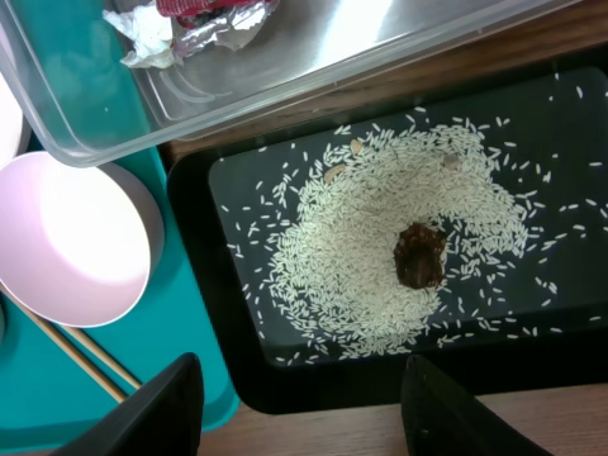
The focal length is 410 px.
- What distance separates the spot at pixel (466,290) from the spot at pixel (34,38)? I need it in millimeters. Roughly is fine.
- 283 millimetres
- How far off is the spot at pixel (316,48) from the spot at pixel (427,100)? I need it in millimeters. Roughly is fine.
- 74 millimetres
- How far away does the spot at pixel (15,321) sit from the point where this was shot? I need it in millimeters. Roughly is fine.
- 351 millimetres
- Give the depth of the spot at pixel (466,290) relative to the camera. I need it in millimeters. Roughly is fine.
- 278 millimetres
